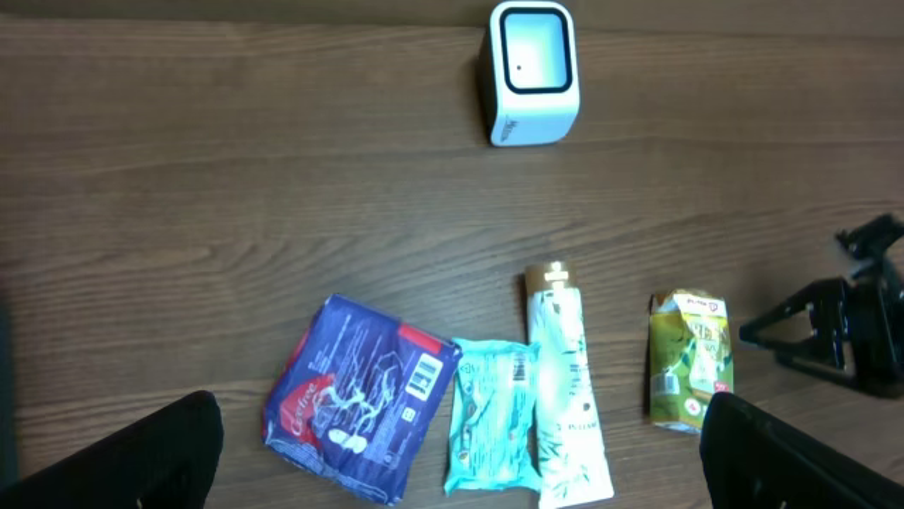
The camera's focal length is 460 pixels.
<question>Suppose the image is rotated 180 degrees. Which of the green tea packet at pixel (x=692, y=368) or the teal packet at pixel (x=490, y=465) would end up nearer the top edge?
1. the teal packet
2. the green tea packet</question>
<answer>1.</answer>
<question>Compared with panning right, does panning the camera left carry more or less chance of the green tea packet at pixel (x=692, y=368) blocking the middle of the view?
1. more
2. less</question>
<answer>2.</answer>
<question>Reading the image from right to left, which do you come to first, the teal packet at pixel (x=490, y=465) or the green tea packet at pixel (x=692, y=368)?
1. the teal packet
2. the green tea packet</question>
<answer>2.</answer>
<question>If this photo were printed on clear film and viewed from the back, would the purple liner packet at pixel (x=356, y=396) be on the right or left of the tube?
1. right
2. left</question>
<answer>1.</answer>
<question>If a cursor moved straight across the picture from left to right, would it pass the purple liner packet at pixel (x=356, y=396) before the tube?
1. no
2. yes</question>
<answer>2.</answer>
